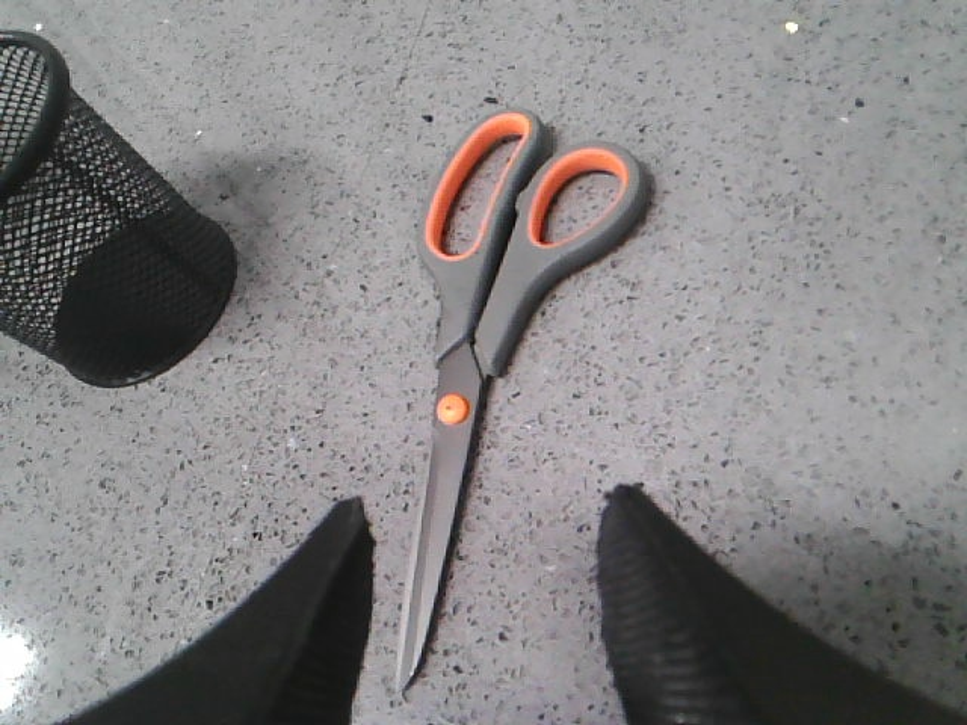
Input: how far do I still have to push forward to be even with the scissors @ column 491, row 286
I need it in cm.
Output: 14.6
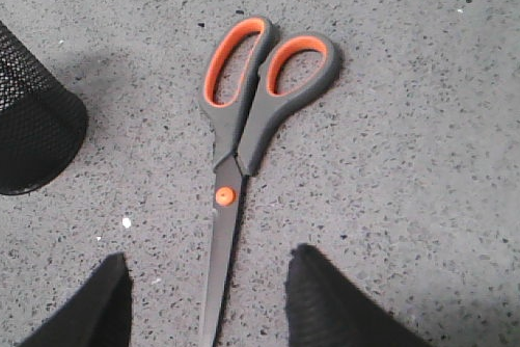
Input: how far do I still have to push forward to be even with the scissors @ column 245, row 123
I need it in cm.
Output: 17.1
